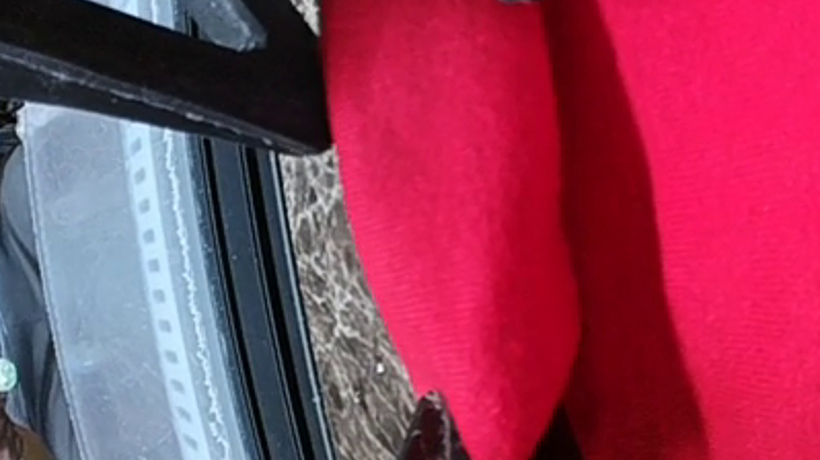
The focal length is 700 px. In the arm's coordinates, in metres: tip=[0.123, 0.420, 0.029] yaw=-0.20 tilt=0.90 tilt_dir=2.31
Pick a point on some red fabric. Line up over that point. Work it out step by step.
Red fabric: at (794, 198)
Where the gripper would land: (560, 399)
Gap right in the picture ≈ 0.030 m
Gap up in the picture ≈ 0.030 m
Picture right, in the arm's axes = (cos(yaw), sin(yaw)) = (cos(-0.20), sin(-0.20)) = (0.980, -0.199)
Picture up, in the arm's axes = (-sin(yaw), cos(yaw)) = (0.199, 0.980)
Move = gap right × picture right + gap up × picture up = 0.030 × (0.980, -0.199) + 0.030 × (0.199, 0.980) = (0.035, 0.023) m
New position = tip + move = (0.123, 0.420) + (0.035, 0.023) = (0.158, 0.443) m
Length of the move = √(0.035² + 0.023²) = 0.042 m
Already lined up (within 0.02 m)? 0.042 ≥ 0.02, so no
